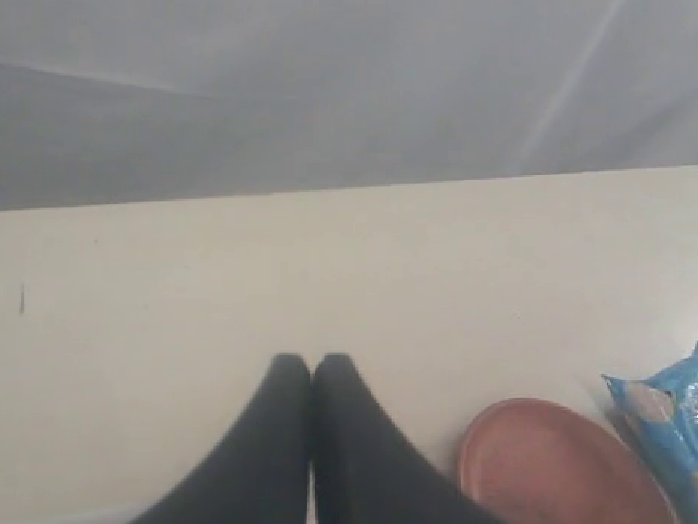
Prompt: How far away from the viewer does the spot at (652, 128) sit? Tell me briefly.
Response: Approximately 128.4 centimeters.

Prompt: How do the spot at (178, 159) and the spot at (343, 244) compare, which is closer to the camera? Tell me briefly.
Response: The spot at (343, 244) is closer.

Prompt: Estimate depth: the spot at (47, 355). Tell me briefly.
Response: Close to 43.1 centimeters.

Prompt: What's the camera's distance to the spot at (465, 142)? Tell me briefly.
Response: 110.0 centimeters or so.

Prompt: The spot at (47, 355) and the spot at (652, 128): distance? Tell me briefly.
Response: Roughly 113.7 centimeters in a straight line.

